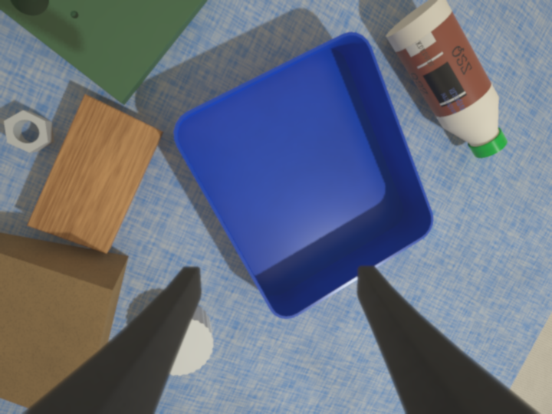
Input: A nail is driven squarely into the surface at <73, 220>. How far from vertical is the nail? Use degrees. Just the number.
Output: 0
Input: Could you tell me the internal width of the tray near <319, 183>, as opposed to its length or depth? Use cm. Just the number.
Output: 16.2
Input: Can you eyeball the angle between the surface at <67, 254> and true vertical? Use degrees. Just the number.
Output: 0
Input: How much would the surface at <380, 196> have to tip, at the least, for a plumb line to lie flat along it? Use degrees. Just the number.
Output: 90
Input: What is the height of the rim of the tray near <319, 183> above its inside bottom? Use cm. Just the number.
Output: 4.2
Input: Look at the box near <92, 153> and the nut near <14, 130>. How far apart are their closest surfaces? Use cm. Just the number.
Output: 1.1
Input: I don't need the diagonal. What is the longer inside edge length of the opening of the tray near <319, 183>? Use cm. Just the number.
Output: 18.1
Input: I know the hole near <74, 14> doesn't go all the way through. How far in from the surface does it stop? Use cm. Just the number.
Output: 0.3
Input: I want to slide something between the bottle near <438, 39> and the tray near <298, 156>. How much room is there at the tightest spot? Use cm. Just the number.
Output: 3.2
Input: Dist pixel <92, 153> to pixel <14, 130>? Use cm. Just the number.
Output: 5.5
